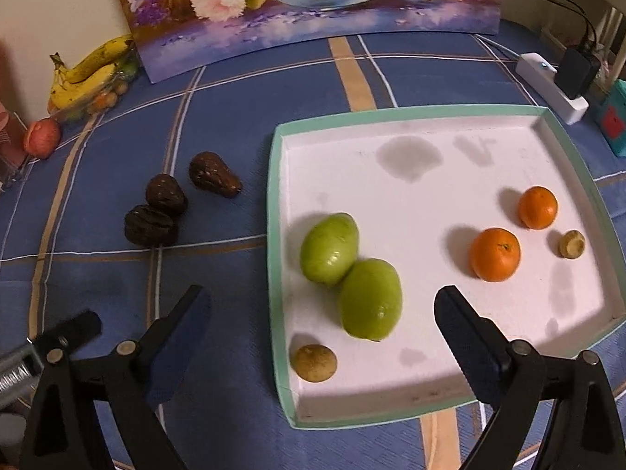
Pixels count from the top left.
**Question:** If this were one lens of a stereo pair, which would show the larger disparity between left and right images: the dark wrinkled fruit at column 210, row 174 or the green fruit at column 369, row 301?
**Answer:** the green fruit

**Question:** To put the white tray at column 421, row 178 dead centre, is aiming the camera a bit more to the right the correct fix?
**Answer:** yes

**Question:** If tape were laid horizontally from the left edge of the picture, which would it reach using less tape, the dark wrinkled fruit at column 210, row 174 or the green fruit at column 369, row 301?
**Answer:** the dark wrinkled fruit

**Question:** At a constant speed, which of the green fruit at column 369, row 301 or the dark wrinkled fruit at column 210, row 174 would the camera reach sooner if heading straight for it?
**Answer:** the green fruit

**Question:** Leave the leftmost of the two items and take the other. Which one gets taken, the dark wrinkled fruit at column 210, row 174 or the green fruit at column 369, row 301?
**Answer:** the green fruit

